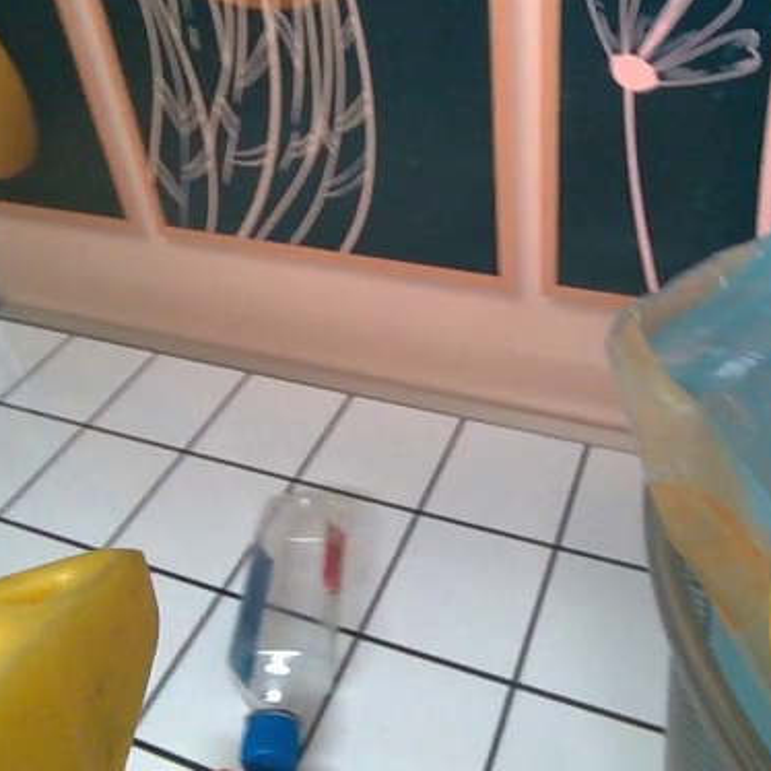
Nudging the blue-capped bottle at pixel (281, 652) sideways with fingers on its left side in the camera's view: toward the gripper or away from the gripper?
toward the gripper
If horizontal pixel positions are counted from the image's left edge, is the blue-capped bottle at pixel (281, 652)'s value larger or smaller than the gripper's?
smaller
